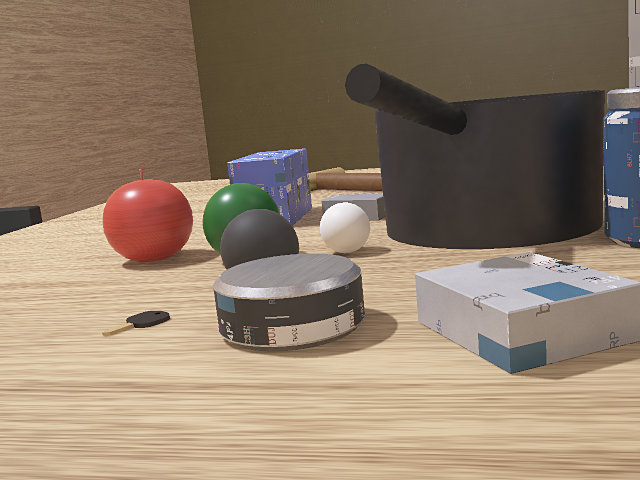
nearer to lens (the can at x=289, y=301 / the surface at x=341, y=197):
can at x=289, y=301
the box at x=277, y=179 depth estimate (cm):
72
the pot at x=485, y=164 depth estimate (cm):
53
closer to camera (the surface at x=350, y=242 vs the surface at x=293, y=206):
surface at x=350, y=242
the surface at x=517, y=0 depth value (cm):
312
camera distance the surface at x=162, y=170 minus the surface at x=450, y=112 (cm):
320
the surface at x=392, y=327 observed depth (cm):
38
